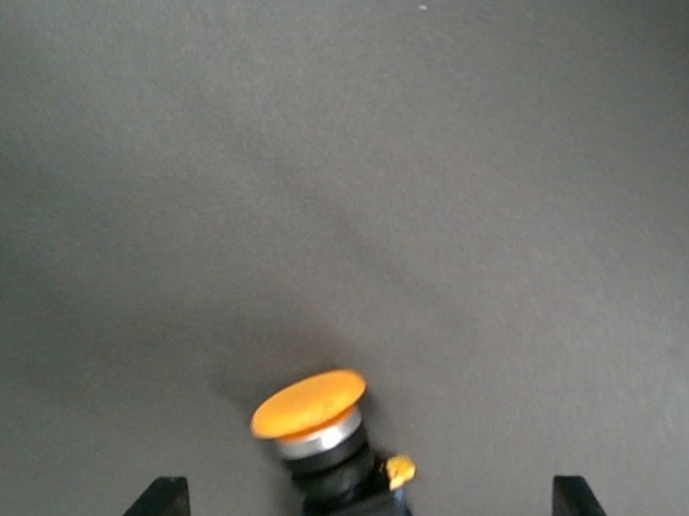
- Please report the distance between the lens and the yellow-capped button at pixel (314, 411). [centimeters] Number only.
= 19.7
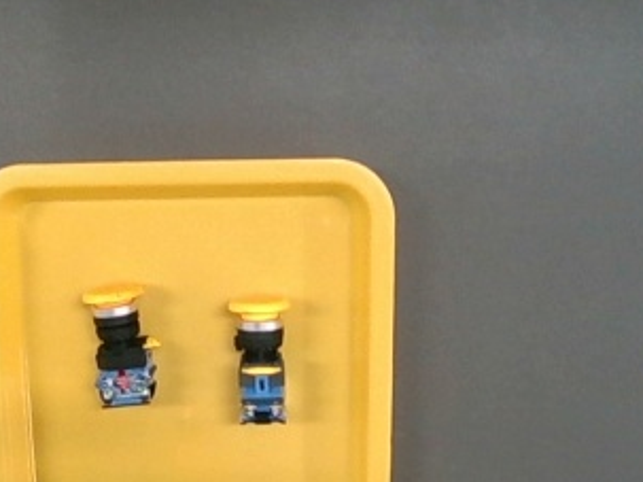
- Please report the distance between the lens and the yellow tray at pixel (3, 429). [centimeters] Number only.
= 51.1
